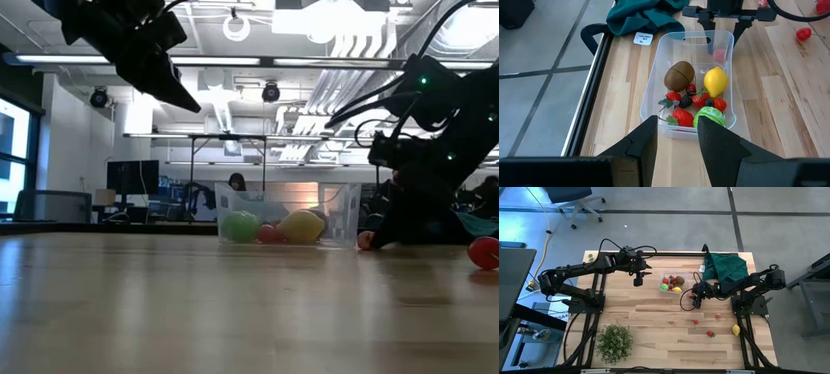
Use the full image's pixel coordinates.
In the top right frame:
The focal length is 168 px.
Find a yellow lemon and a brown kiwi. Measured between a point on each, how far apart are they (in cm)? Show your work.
Yellow lemon: pixel (715, 82), depth ≈ 29.6 cm
Brown kiwi: pixel (679, 76), depth ≈ 31.7 cm
Gap in the image plane ≈ 6.3 cm
Depth gap = 31.7 − 29.6 = 2.1 cm
Total distance = √(gap in the image plane² + depth gap²) = √(6.3² + 2.1²) = 6.6 cm
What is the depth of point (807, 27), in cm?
34.5
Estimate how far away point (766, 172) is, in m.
0.05
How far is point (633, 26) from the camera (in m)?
0.45
